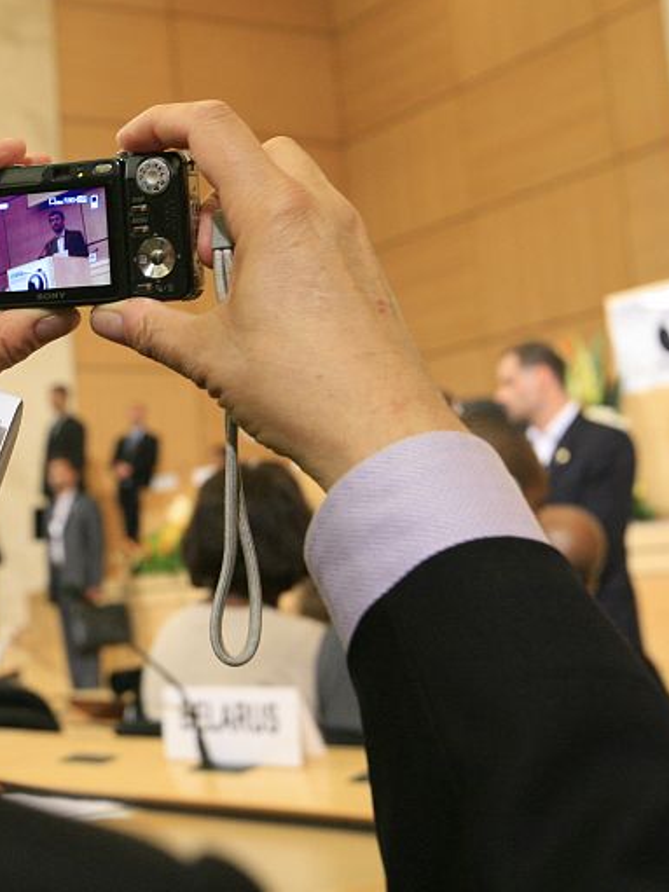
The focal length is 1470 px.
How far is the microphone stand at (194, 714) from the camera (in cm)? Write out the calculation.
Edges: (129, 642), (234, 771)
True size ≈ 29.2 cm
Size in pixels = √((234 − 129)² + (771 − 642)²) = 166 px
Depth = focal length × true size ÷ size in pixels = 1470 × 29.2 ÷ 166 = 258.6 cm
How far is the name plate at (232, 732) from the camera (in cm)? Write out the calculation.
Edges: (161, 729), (319, 731)
True size ≈ 27.3 cm
Size in pixels = √((319 − 161)² + (731 − 729)²) = 158 px
Depth = focal length × true size ÷ size in pixels = 1470 × 27.3 ÷ 158 = 254.0 cm
